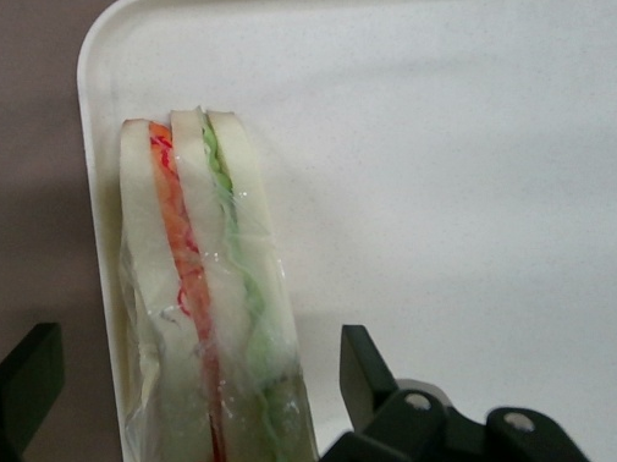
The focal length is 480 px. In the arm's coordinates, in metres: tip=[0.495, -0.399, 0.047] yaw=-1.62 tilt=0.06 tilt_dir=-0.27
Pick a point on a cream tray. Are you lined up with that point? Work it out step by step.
Cream tray: pixel (433, 125)
Where the gripper would land: (205, 331)
Offset right in the image ≈ 0.095 m
Offset up in the image ≈ 0.070 m
Image right, in the arm's axes = (cos(yaw), sin(yaw)) = (cos(-1.62), sin(-1.62)) = (-0.049, -0.999)
Image up, in the arm's axes = (-sin(yaw), cos(yaw)) = (0.999, -0.049)
Move = offset right * image right + offset up * image up = 0.095 * (-0.049, -0.999) + 0.070 * (0.999, -0.049) = (0.065, -0.098) m
Goal = tip + move = (0.495, -0.399) + (0.065, -0.098) = (0.560, -0.497) m
Length of the move = sqrt(0.065^2 + (-0.098)^2) = 0.118 m
Lined up (within 0.02 m)? 0.118 >= 0.02, so no
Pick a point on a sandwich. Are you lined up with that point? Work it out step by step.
Sandwich: pixel (207, 297)
Where the gripper would land: (205, 331)
Offset right in the image ≈ 0.002 m
Offset up in the image ≈ 0.019 m
Image right, in the arm's axes = (cos(yaw), sin(yaw)) = (cos(-1.62), sin(-1.62)) = (-0.049, -0.999)
Image up, in the arm's axes = (-sin(yaw), cos(yaw)) = (0.999, -0.049)
Move = offset right * image right + offset up * image up = 0.002 * (-0.049, -0.999) + 0.019 * (0.999, -0.049) = (0.019, -0.003) m
Goal = tip + move = (0.495, -0.399) + (0.019, -0.003) = (0.514, -0.402) m
Length of the move = sqrt(0.019^2 + (-0.003)^2) = 0.019 m
Lined up (within 0.02 m)? 0.019 < 0.02, so yes
